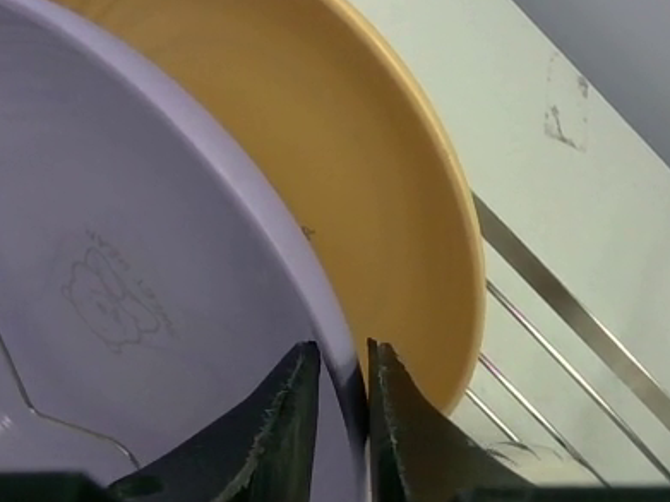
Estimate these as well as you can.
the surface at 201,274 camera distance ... 0.17m
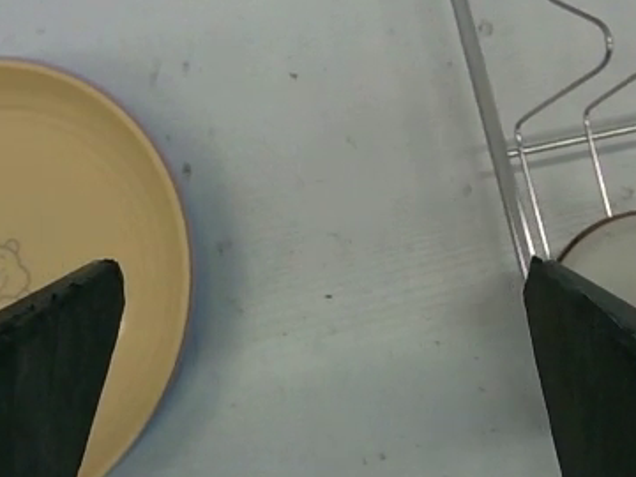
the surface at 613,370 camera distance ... 0.10m
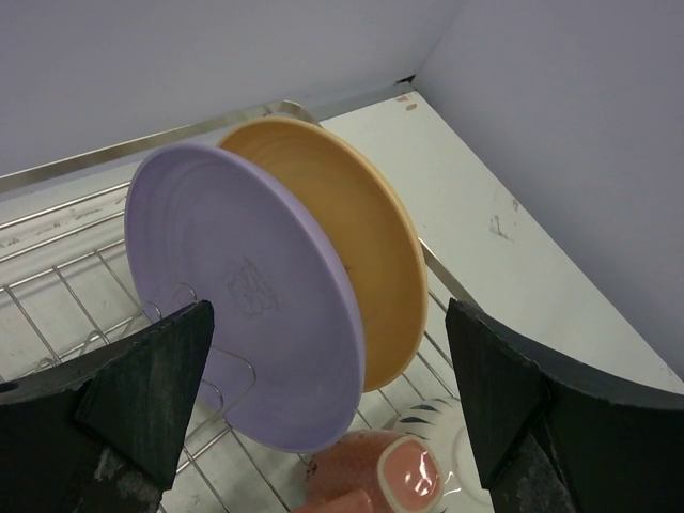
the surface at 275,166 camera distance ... 0.26m
